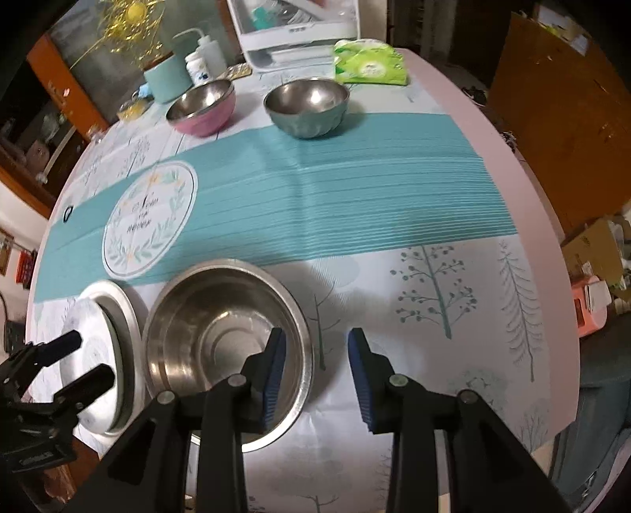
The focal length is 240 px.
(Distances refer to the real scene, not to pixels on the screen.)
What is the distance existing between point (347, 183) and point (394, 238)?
82 millimetres

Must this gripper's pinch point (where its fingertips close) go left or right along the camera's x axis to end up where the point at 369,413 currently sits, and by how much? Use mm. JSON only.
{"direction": "right", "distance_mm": 17}

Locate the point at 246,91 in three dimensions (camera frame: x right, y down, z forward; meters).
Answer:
(-0.138, -0.356, 0.365)

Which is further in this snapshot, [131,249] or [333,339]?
[131,249]

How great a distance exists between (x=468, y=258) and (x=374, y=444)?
197mm

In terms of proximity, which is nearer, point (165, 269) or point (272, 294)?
point (272, 294)

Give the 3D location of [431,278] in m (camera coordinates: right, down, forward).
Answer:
(0.107, 0.006, 0.207)

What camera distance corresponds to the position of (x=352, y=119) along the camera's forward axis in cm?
29.5

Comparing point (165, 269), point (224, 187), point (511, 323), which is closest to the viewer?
point (511, 323)

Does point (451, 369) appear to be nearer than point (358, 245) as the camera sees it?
Yes

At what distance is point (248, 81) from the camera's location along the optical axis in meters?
0.386

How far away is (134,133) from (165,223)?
1.306ft

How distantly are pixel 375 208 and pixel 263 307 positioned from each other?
0.488ft

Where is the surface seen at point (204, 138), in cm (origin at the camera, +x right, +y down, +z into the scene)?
(-18.5, -22.0, 32.2)

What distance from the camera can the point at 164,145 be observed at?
0.338 meters

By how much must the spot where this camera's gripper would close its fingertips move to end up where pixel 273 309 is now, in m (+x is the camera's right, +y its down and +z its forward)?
(-0.035, -0.006, 0.061)

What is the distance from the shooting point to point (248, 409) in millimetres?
68

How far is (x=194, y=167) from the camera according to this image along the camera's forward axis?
297 millimetres

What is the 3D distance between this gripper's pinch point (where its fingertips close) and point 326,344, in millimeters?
74

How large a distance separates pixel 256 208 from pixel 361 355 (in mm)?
208

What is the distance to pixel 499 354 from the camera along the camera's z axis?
17.2cm

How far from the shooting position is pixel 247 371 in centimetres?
8.5

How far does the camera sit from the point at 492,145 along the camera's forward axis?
0.261 m

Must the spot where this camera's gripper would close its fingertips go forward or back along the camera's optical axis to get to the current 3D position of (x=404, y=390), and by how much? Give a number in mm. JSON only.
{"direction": "back", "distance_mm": 57}

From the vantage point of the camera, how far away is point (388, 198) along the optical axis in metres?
0.241

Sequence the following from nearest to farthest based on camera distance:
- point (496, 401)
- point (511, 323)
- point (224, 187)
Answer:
point (496, 401)
point (511, 323)
point (224, 187)

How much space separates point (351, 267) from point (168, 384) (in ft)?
0.651
